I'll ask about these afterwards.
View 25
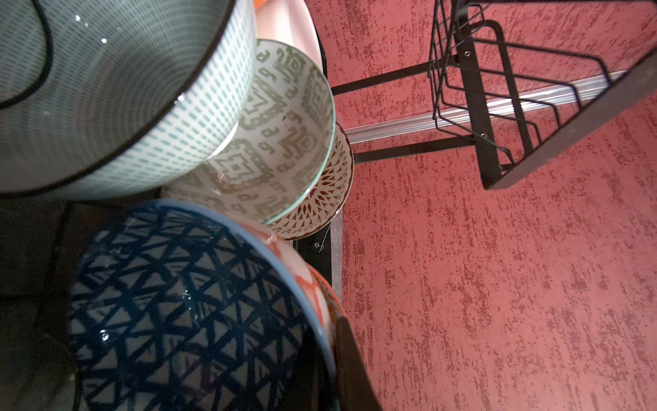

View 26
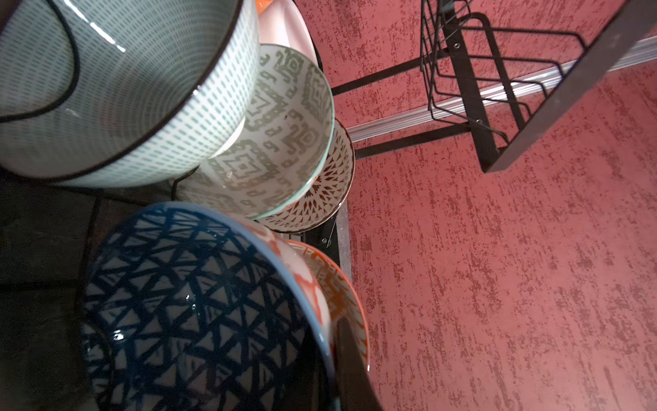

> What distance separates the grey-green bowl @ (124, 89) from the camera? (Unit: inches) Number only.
4.6
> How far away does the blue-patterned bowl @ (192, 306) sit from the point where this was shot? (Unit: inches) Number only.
5.0
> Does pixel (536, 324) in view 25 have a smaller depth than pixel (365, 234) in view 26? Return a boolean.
True
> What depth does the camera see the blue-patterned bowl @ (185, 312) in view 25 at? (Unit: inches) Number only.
4.9
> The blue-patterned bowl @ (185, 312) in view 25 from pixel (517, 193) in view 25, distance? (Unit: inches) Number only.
26.9
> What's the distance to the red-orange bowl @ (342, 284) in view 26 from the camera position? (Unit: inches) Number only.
5.8
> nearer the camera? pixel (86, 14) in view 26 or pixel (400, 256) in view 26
pixel (86, 14) in view 26
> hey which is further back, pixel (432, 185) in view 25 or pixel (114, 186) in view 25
pixel (432, 185) in view 25
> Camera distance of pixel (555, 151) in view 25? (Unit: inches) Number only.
5.5
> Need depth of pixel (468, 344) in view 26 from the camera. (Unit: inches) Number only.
19.3
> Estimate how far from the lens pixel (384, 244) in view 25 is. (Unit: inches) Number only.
24.1
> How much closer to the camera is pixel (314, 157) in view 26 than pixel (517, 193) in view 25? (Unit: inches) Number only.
15.7
